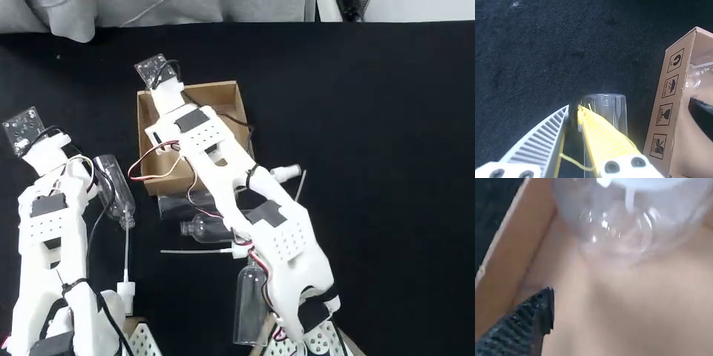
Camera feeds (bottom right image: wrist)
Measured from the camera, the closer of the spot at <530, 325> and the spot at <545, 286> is the spot at <530, 325>.
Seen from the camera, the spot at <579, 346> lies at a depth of 15.7 cm.
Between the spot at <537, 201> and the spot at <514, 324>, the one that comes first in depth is the spot at <514, 324>.
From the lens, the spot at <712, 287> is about 15.8 cm away.
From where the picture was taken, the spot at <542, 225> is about 15.1 cm away.
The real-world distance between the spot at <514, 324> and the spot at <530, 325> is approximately 0.6 cm.
